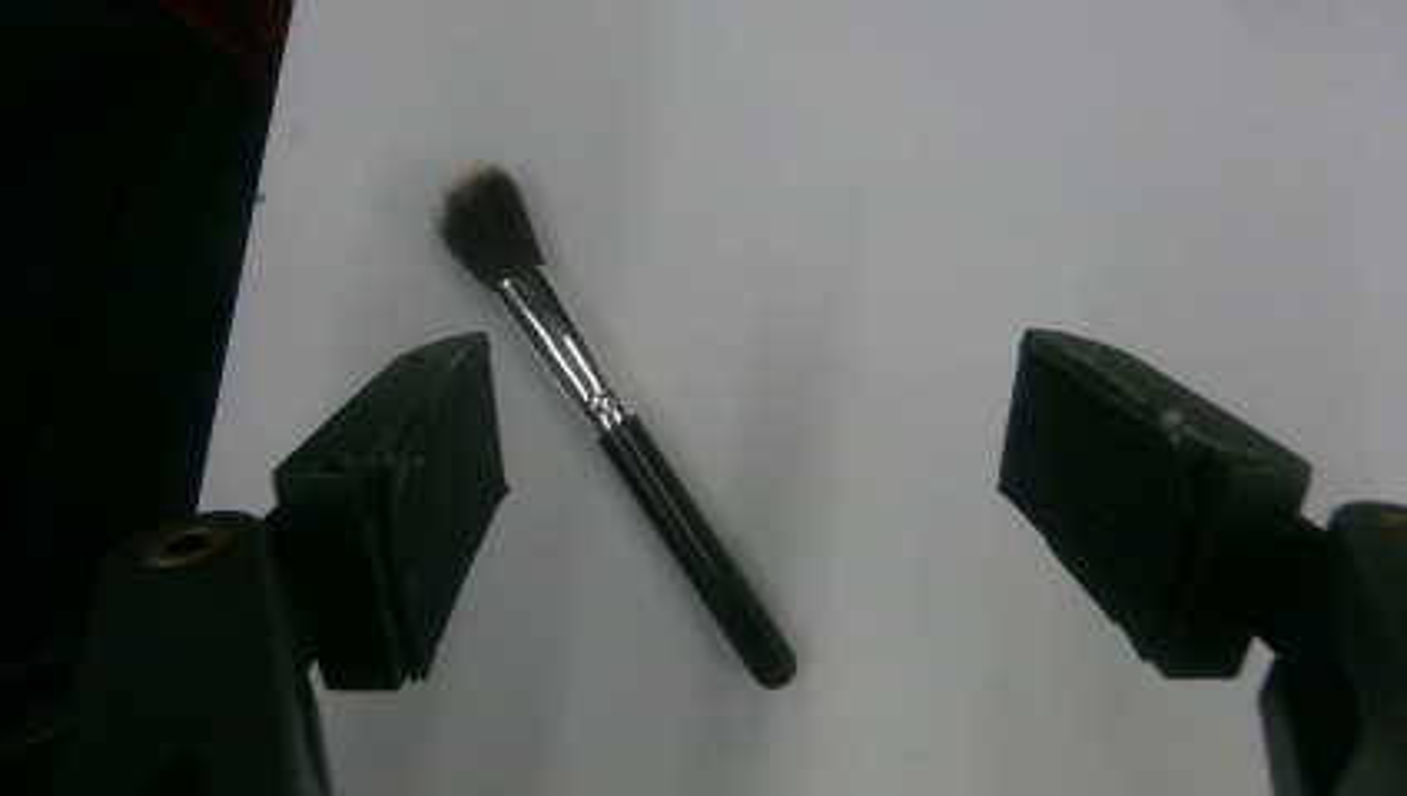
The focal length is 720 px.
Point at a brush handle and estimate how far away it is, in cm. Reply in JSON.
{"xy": [721, 585], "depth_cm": 17.0}
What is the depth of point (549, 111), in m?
0.197
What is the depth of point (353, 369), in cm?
18.6
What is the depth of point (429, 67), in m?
0.199
